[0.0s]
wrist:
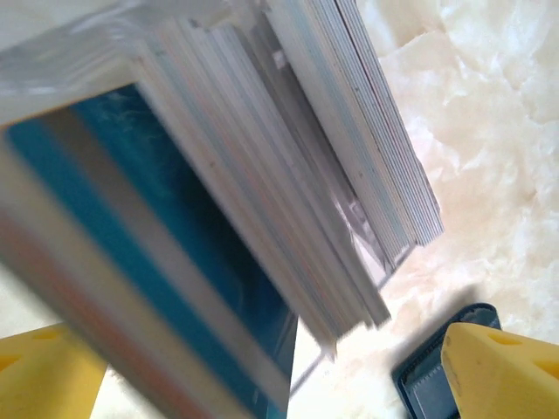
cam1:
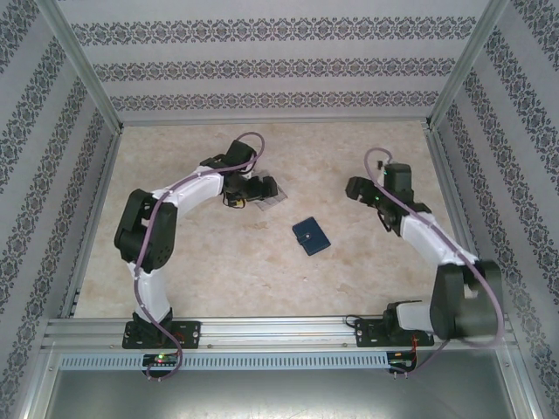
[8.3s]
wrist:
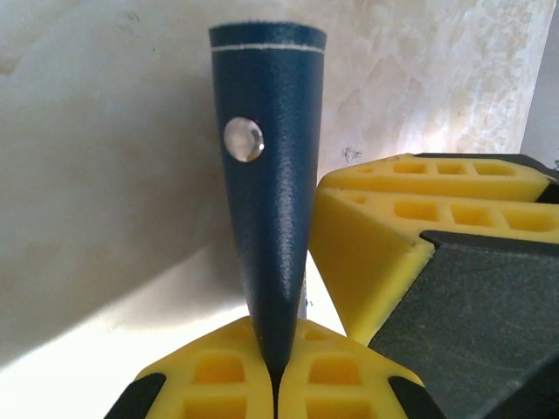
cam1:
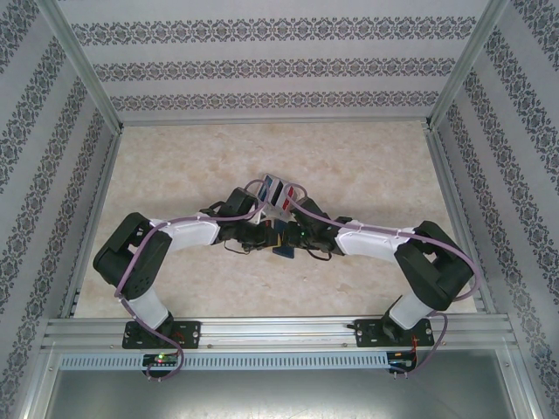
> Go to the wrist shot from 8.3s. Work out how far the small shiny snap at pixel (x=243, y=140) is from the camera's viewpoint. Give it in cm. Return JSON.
{"estimate_cm": 5.2}
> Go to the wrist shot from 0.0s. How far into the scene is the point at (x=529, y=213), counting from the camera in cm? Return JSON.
{"estimate_cm": 22.5}
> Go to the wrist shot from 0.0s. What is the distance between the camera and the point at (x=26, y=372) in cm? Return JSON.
{"estimate_cm": 6.5}
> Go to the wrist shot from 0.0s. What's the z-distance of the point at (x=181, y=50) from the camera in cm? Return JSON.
{"estimate_cm": 6.3}
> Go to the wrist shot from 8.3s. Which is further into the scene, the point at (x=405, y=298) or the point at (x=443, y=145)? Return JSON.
{"estimate": "point at (x=443, y=145)"}
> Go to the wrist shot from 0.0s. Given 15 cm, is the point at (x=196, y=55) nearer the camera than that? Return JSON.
{"estimate": true}
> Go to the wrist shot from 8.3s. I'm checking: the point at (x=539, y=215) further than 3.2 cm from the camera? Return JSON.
{"estimate": true}
